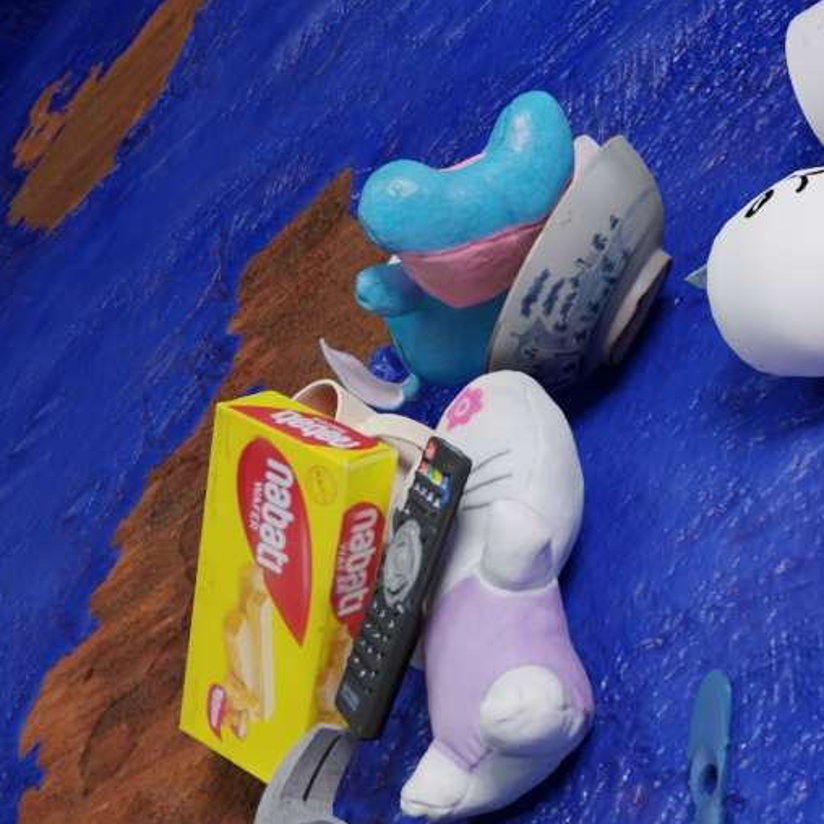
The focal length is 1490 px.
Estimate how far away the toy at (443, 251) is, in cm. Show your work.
Edge pixels: (534, 90), (371, 405)
Actual size parallel to the image plane ≈ 20.2 cm
Apparent size = √((534 - 371)² + (405 - 90)²) = 355 px
Depth = focal length · actual size / apparent size = 1490 · 20.2 / 355 = 84.8 cm
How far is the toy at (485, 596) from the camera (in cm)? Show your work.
Edge pixels: (522, 372), (480, 816)
Actual size parallel to the image plane ≈ 21.6 cm
Apparent size = √((522 - 480)² + (816 - 372)²) = 446 px
Depth = focal length · actual size / apparent size = 1490 · 21.6 / 446 = 72.2 cm
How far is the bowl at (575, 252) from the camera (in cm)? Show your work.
Edge pixels: (622, 137), (497, 371)
Actual size parallel to the image plane ≈ 14.1 cm
Apparent size = √((622 - 497)² + (371 - 137)²) = 265 px
Depth = focal length · actual size / apparent size = 1490 · 14.1 / 265 = 79.3 cm
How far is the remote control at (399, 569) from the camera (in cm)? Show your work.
Edge pixels: (448, 443), (355, 737)
Actual size parallel to the image plane ≈ 14.3 cm
Apparent size = √((448 - 355)² + (737 - 443)²) = 308 px
Depth = focal length · actual size / apparent size = 1490 · 14.3 / 308 = 69.2 cm
